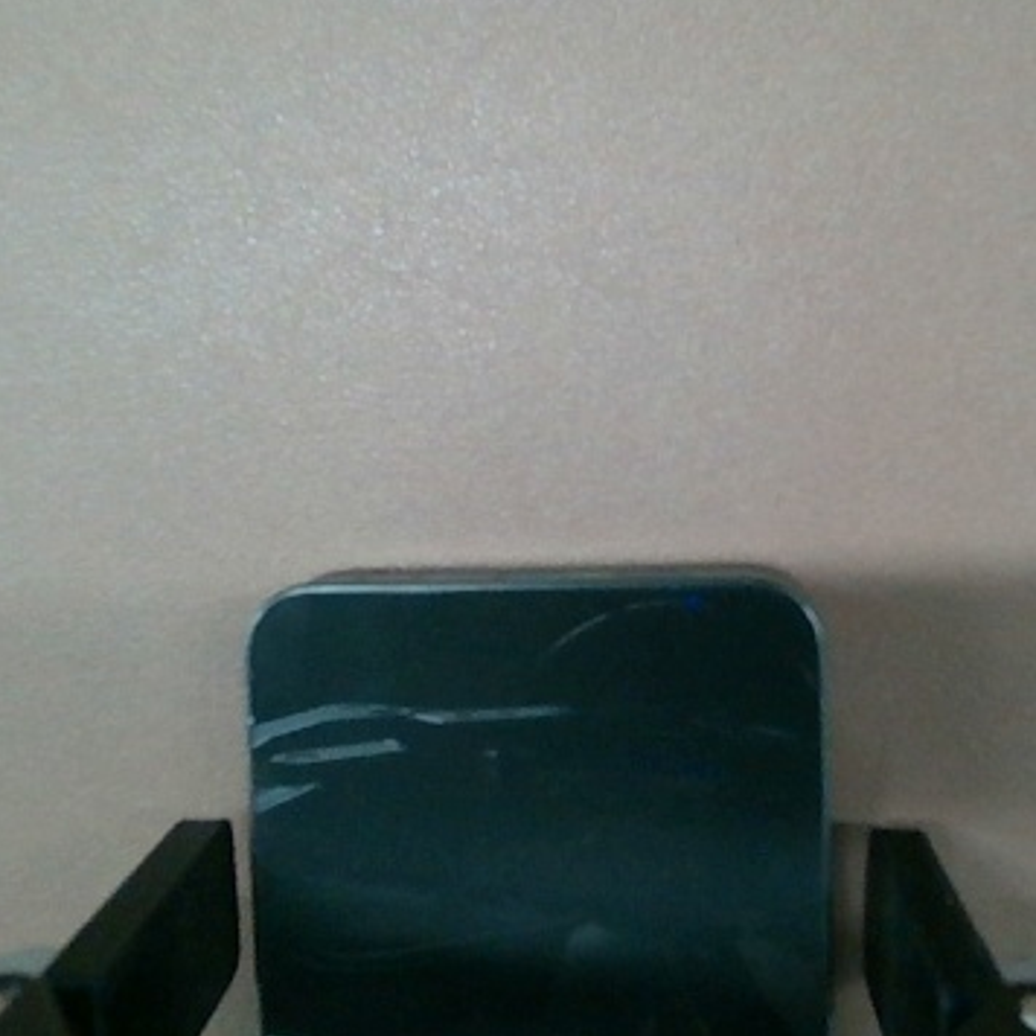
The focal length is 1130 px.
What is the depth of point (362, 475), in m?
0.155
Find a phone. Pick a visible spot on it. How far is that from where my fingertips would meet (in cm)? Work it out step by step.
Where the fingertips would meet: at (561, 859), depth ~ 16.4 cm
Phone: at (542, 793), depth ~ 13.7 cm
Ahead = object depth - fingertip depth = 13.7 - 16.4 = -2.7 cm
Right of the fingertips ~ -0.1 cm
Down from the fingertips ~ -1.8 cm
Distance = sqrt(ahead**2 + right**2 + down**2) = sqrt((-2.7)**2 + (-0.1)**2 + (-1.8)**2) = 3.2 cm
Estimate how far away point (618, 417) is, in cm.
15.2
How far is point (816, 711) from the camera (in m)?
0.134
